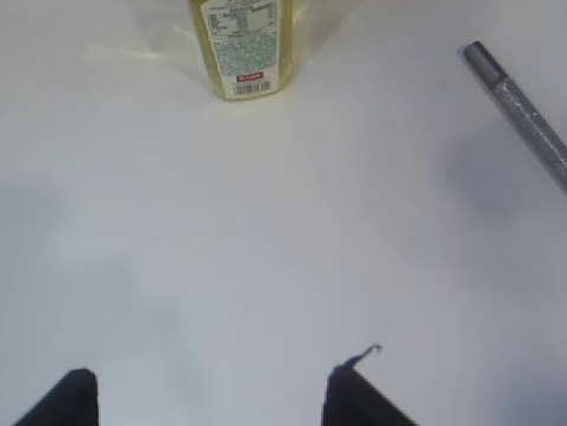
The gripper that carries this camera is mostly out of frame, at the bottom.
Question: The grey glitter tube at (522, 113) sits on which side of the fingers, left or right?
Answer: right

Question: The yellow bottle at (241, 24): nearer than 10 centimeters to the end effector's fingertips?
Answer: no

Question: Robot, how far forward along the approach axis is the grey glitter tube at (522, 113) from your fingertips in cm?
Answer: 29.6 centimeters

